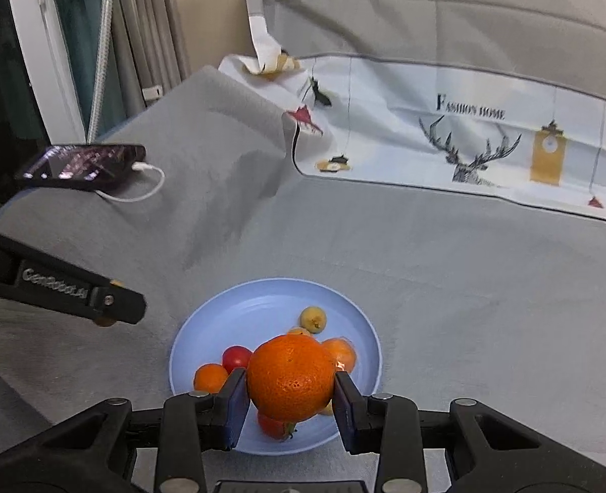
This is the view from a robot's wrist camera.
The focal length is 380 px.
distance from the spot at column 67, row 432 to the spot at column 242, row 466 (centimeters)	25.1
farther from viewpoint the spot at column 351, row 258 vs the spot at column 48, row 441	spot at column 351, row 258
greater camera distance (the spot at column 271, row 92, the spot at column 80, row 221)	spot at column 271, row 92
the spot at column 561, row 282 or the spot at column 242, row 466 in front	spot at column 242, row 466
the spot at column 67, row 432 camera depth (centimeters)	6.7
